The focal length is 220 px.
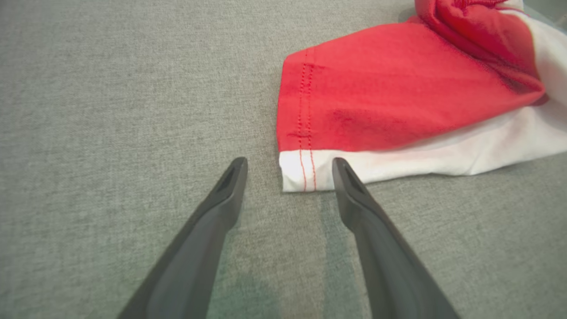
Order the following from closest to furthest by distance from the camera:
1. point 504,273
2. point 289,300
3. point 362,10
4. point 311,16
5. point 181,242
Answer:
point 181,242 → point 289,300 → point 504,273 → point 311,16 → point 362,10

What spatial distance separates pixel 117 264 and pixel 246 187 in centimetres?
6.1

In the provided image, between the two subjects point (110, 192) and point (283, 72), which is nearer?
point (110, 192)

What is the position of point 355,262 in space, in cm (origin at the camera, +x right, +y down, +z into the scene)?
(3.3, 5.2, 10.1)

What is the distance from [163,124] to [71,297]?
82 mm

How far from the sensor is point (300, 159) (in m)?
0.11

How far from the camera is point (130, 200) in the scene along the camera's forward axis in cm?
9.6

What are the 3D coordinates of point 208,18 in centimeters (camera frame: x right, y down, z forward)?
(-5.9, -10.4, 16.6)

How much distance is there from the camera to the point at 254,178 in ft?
0.36

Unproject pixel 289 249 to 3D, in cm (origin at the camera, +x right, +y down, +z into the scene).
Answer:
(0.3, 4.4, 9.9)

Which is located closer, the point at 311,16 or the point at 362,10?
the point at 311,16

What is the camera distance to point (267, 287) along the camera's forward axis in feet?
0.30

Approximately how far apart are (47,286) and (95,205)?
3.4cm

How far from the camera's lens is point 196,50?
0.478 ft

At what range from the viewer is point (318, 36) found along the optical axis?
0.570 feet

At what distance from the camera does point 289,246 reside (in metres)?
0.10

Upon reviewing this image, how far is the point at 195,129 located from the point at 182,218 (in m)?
0.05

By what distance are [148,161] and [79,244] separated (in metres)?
0.04

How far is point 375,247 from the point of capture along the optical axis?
0.07m

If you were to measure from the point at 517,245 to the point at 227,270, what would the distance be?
164 mm

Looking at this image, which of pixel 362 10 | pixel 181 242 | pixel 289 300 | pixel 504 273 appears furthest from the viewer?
pixel 362 10

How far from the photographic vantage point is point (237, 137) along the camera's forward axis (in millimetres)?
118

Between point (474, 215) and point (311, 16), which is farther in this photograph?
point (311, 16)
